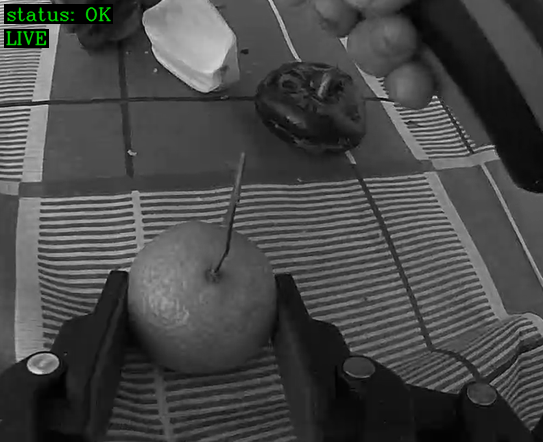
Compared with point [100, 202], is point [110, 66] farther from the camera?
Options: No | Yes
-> Yes
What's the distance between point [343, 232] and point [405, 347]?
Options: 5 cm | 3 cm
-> 5 cm
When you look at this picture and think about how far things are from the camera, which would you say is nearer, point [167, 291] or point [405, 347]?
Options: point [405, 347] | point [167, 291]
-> point [167, 291]
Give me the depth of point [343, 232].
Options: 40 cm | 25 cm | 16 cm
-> 16 cm
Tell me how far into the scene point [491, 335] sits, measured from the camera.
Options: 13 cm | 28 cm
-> 13 cm
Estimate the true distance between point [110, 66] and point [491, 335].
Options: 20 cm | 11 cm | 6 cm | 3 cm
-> 20 cm
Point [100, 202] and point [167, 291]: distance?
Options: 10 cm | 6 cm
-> 6 cm
